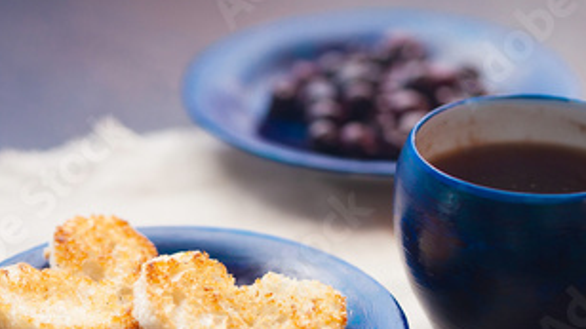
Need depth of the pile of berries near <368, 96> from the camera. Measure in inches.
Around 25.3 in.
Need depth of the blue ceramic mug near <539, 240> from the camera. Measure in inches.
Around 17.4 in.
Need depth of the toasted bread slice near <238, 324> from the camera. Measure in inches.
Around 17.9 in.
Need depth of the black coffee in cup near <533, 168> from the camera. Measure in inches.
Around 19.3 in.
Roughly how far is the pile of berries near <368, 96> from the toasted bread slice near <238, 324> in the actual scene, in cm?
Around 21.8 cm.
